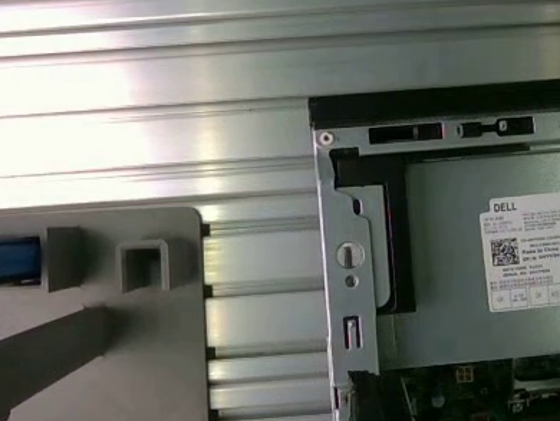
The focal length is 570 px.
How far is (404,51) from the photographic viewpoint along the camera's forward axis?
367 millimetres

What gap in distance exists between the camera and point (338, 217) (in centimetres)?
19.8

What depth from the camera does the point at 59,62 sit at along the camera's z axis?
386 millimetres

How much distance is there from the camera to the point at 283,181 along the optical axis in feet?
1.224

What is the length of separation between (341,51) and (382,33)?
0.030 metres

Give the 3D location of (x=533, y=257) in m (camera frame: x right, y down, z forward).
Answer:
(0.095, 0.018, 0.206)

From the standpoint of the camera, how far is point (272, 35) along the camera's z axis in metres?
0.374

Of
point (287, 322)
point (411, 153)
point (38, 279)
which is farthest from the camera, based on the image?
point (287, 322)

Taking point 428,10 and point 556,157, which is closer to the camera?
point 556,157

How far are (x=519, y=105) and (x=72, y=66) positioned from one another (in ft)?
0.976

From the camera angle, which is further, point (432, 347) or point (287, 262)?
point (287, 262)

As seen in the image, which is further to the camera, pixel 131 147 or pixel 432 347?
pixel 131 147

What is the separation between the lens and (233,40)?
37.6 cm

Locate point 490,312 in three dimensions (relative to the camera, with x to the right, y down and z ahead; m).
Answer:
(0.079, 0.038, 0.207)

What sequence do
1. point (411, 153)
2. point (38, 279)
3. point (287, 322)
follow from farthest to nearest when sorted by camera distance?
point (287, 322) > point (38, 279) > point (411, 153)

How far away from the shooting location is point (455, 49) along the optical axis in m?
0.364

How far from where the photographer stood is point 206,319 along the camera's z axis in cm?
37.6

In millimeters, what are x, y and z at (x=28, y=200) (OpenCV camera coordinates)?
(-163, -7, 388)

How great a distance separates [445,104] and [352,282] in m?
0.072

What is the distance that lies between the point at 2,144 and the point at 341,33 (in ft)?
0.768

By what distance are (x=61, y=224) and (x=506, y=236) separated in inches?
11.17

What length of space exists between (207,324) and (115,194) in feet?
0.338

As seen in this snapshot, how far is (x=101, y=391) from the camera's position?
1.239ft
